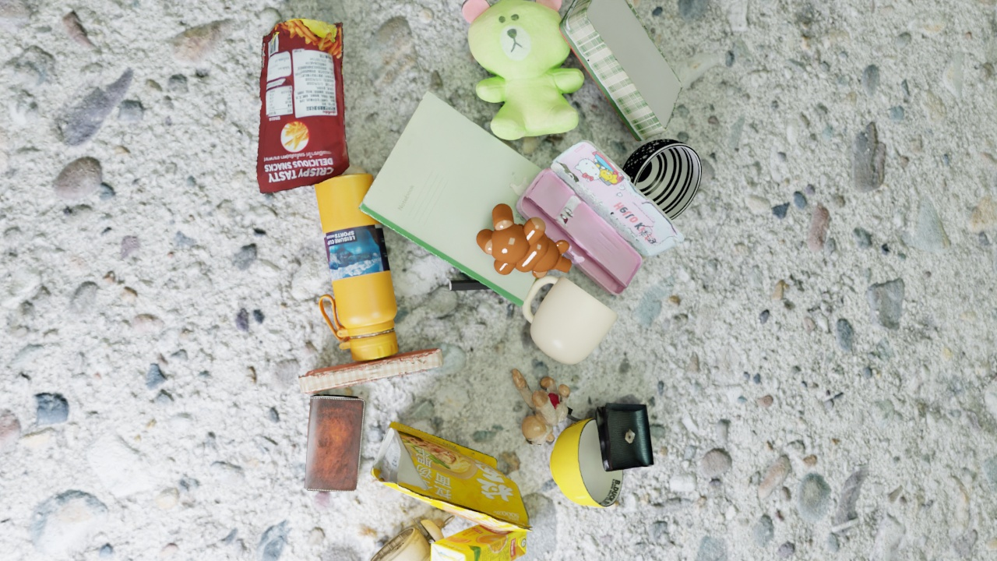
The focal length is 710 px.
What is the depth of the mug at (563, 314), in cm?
96.8
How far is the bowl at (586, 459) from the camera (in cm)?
97.5
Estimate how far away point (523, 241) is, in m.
0.894
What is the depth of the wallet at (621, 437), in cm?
98.7
